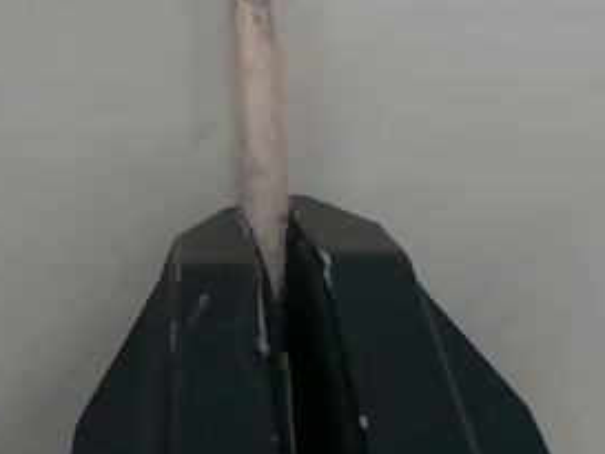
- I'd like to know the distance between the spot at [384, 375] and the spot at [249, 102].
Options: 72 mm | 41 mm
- 41 mm
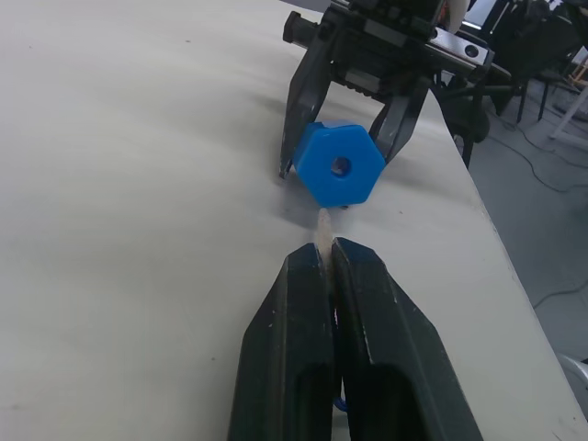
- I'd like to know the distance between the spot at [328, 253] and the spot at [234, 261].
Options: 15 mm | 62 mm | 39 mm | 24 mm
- 39 mm
